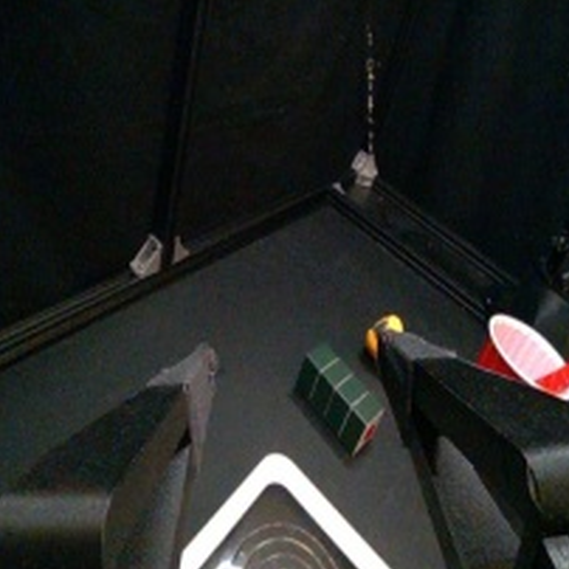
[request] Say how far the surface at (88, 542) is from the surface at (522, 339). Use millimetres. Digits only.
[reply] 643
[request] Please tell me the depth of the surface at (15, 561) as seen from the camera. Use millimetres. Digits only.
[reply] 59
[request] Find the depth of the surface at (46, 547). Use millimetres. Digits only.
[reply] 59
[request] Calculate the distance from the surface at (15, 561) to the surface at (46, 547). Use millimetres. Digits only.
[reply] 4
